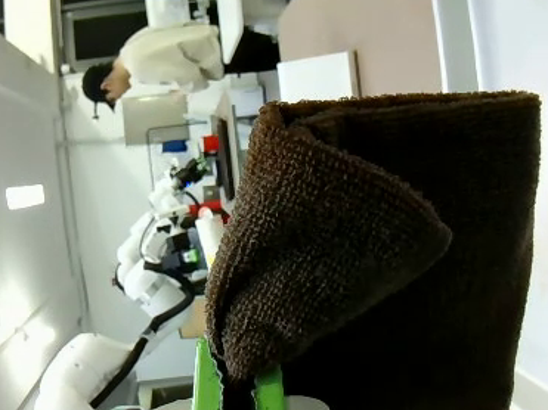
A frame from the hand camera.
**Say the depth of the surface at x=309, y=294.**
Its depth is about 122 mm.

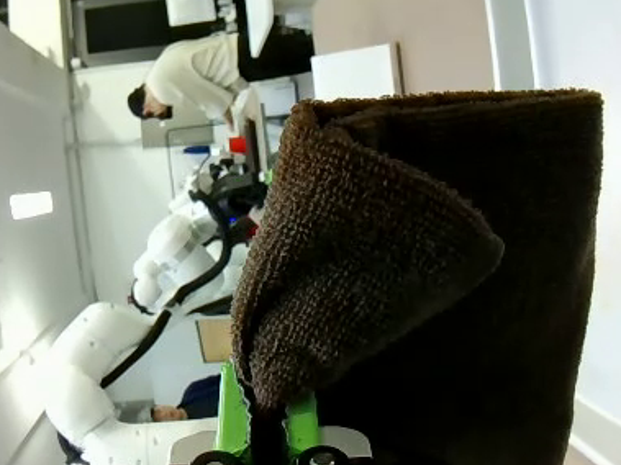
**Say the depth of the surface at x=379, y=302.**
Its depth is about 124 mm.

